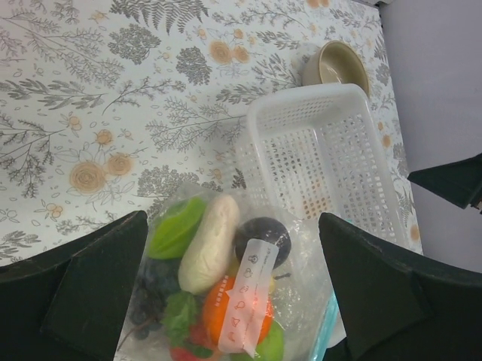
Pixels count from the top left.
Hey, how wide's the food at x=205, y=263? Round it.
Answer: roughly 5 centimeters
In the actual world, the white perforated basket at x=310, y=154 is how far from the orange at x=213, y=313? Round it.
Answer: roughly 36 centimeters
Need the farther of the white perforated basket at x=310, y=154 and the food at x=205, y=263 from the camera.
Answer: the white perforated basket
